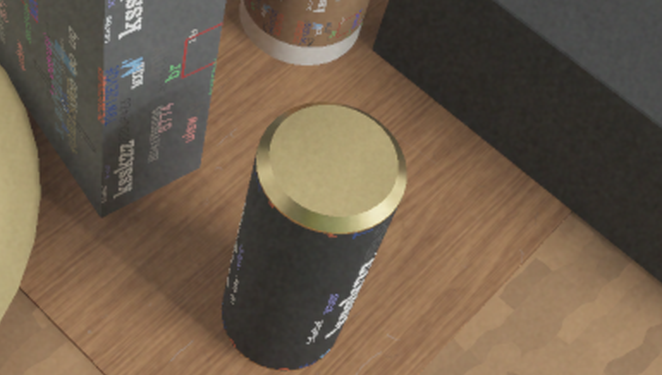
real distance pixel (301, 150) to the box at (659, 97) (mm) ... 183
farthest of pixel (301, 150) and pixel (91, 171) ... pixel (91, 171)
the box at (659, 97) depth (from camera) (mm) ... 498
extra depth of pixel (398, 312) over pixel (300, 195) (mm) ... 135
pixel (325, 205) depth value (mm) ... 387
